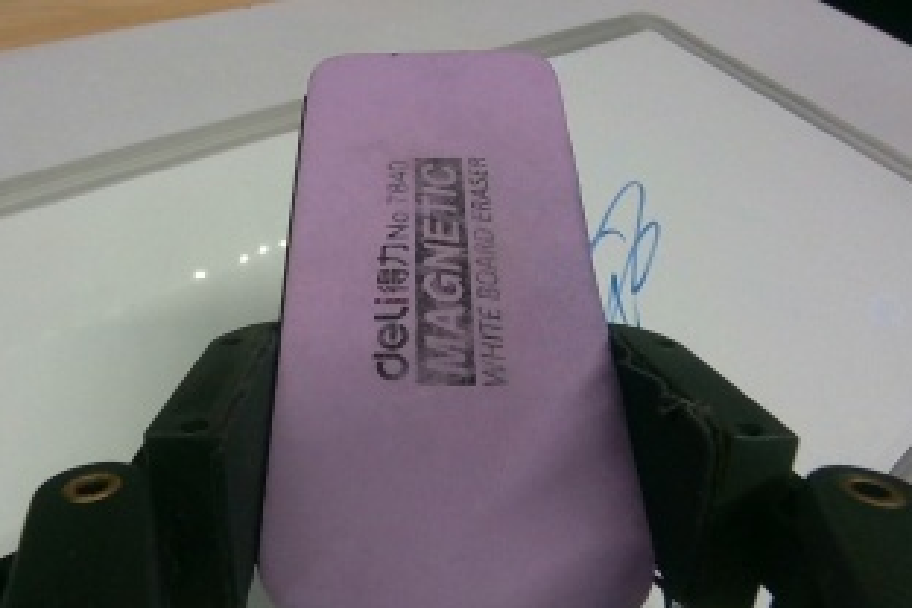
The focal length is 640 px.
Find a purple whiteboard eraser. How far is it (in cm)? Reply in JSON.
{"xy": [454, 518], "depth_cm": 7.8}
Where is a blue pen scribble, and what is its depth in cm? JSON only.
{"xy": [627, 238], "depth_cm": 25.2}
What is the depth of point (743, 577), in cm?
7.1
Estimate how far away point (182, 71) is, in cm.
29.2
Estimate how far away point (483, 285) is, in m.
0.09
